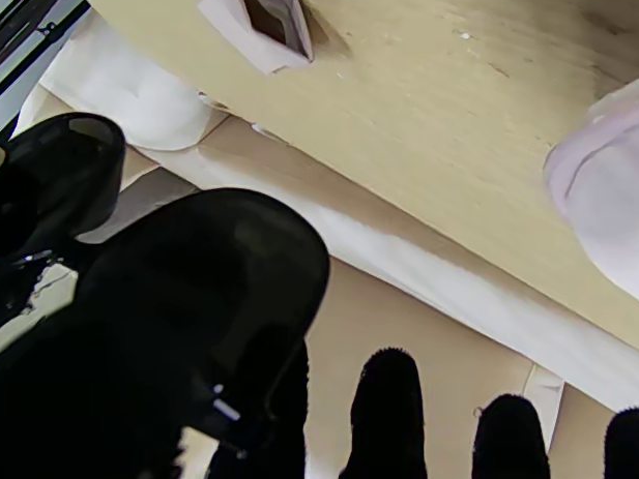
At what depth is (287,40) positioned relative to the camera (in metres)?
0.416

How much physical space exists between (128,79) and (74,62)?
114mm

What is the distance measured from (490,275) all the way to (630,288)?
1.181 ft

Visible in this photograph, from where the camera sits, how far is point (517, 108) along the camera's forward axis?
0.323 meters

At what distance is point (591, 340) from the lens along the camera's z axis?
1.645ft

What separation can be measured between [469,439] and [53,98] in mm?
1029

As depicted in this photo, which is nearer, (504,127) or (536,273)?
(504,127)

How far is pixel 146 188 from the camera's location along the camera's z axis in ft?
3.070

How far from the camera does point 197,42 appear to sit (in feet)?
2.399

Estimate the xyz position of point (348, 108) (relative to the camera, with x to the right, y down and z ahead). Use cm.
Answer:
(2.8, -11.9, 52.4)

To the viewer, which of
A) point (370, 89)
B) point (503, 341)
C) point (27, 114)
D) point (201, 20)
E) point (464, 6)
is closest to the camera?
point (464, 6)

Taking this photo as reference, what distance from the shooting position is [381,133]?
0.512m

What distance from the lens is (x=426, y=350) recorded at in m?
0.557

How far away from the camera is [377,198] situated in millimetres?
691

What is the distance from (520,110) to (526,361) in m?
0.281

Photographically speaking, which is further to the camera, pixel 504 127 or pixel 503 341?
pixel 503 341

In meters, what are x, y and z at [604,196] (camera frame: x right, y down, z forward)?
(0.091, -0.014, 0.172)

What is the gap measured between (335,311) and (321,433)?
0.135 m

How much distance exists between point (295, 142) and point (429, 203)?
0.864ft

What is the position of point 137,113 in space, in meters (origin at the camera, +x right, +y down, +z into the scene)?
(-0.335, -0.234, 1.113)

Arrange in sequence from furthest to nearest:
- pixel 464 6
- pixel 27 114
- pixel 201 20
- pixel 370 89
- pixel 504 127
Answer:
1. pixel 27 114
2. pixel 201 20
3. pixel 370 89
4. pixel 504 127
5. pixel 464 6

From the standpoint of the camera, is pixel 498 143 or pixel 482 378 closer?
pixel 498 143

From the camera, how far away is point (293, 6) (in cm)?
40.0
